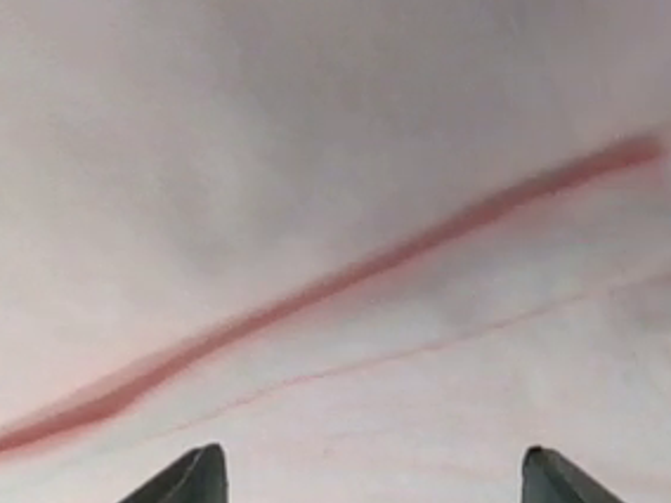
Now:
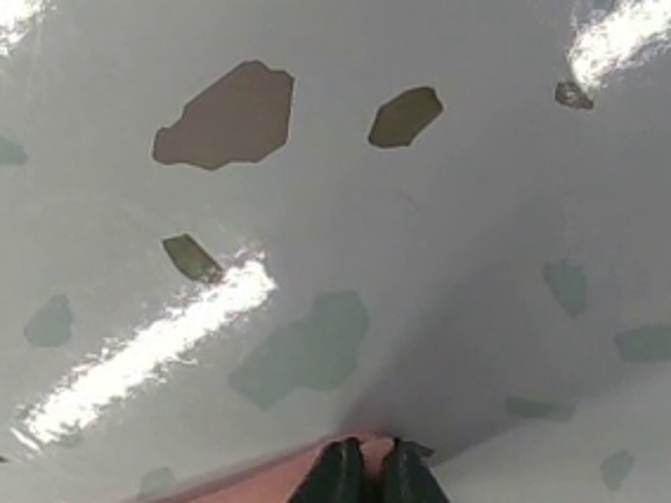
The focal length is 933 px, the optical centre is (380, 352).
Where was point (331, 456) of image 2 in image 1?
on the gripper
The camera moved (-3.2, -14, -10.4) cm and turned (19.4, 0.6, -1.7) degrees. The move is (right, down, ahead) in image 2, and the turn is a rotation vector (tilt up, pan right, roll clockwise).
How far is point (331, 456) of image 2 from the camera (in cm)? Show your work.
In image 1: it moves with the camera, so can't triangulate
Depth by eye ~ 13.5 cm
